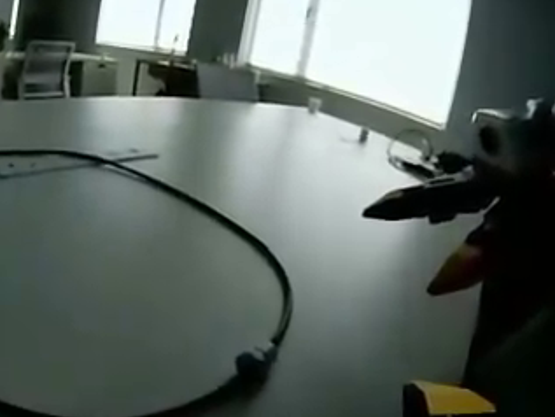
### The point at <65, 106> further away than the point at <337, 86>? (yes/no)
no

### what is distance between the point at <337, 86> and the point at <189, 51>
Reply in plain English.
Measured point to point, the point at <337, 86> and the point at <189, 51> are 1.65 m apart.

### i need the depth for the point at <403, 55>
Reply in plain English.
The distance from the camera to the point at <403, 55> is 2.36 m.

